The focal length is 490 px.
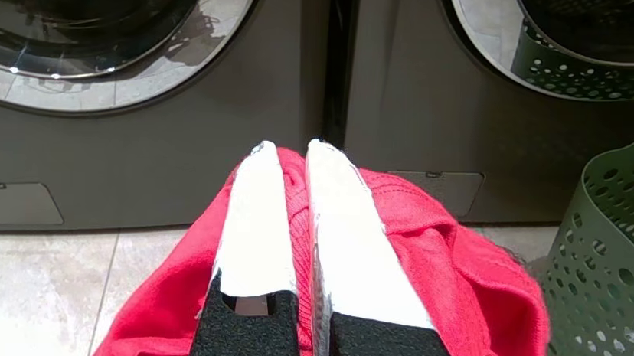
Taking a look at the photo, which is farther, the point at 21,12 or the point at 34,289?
the point at 34,289

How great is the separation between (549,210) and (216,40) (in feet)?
2.10

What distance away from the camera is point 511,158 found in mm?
807

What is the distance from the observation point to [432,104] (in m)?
0.73

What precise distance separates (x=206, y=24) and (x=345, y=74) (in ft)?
0.82

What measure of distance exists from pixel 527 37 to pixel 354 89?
224 millimetres

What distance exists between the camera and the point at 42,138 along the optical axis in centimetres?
69.7

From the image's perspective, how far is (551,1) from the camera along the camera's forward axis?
2.036 ft

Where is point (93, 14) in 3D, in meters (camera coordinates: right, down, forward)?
(-0.279, -0.205, 0.593)

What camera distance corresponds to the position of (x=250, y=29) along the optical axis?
2.068 feet

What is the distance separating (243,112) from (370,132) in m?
0.19

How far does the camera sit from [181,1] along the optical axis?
59.4 centimetres

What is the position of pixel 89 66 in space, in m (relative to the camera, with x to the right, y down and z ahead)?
(-0.299, -0.148, 0.626)

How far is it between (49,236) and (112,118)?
33.5 cm

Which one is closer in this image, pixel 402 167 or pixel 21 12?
pixel 21 12

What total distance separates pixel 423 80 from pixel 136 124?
408 millimetres

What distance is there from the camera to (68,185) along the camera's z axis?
777 millimetres

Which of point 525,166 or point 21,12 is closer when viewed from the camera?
point 21,12

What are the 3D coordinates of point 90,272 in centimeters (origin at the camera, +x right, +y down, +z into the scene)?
(-39.5, 16.5, 82.8)

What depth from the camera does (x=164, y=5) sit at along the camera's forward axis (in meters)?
0.60

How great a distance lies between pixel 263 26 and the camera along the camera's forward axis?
631 millimetres
